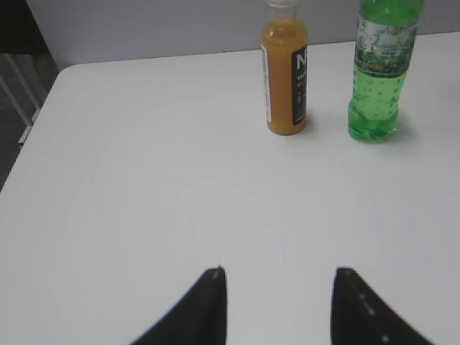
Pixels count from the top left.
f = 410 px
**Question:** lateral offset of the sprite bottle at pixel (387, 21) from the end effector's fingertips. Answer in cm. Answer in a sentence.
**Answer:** The arm's lateral step to align the jaws with the sprite bottle at pixel (387, 21) is 10.1 centimetres right.

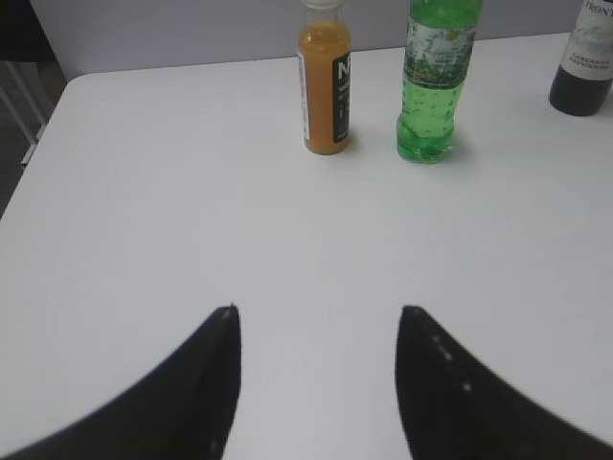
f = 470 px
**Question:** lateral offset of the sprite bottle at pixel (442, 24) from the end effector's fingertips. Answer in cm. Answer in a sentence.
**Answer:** The arm's lateral step to align the jaws with the sprite bottle at pixel (442, 24) is 10.1 centimetres right.

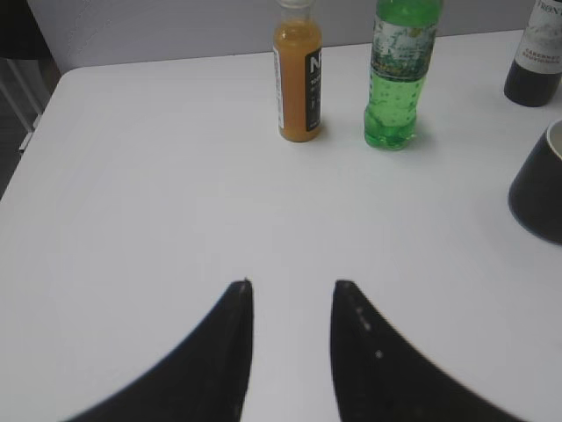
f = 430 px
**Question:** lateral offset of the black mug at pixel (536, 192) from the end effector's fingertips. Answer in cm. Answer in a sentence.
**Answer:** The arm's lateral step to align the jaws with the black mug at pixel (536, 192) is 21.4 centimetres right.

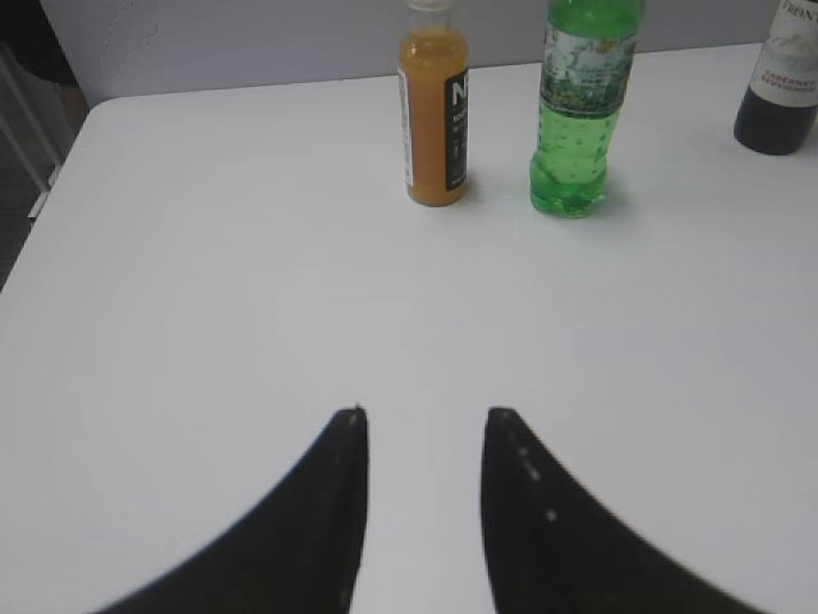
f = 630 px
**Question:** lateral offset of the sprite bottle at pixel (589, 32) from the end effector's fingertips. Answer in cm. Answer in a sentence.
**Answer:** The arm's lateral step to align the jaws with the sprite bottle at pixel (589, 32) is 10.1 centimetres right.

